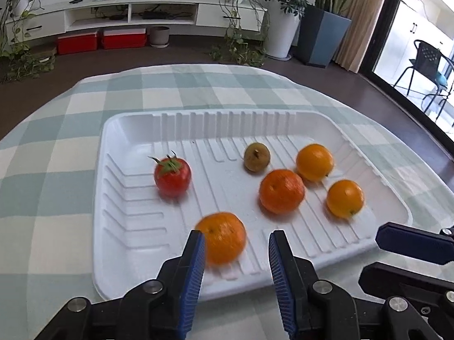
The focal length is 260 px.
> Estimate the small brown fruit's real width, not how big it looks in the image. (Unit: centimeters) Spell it out. If something is missing from the image, reply none.
Three centimetres
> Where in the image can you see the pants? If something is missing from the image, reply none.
none
> Is there a white ribbed tray in this image? (yes/no)
Yes
> Is there a tomato in view? (yes/no)
Yes
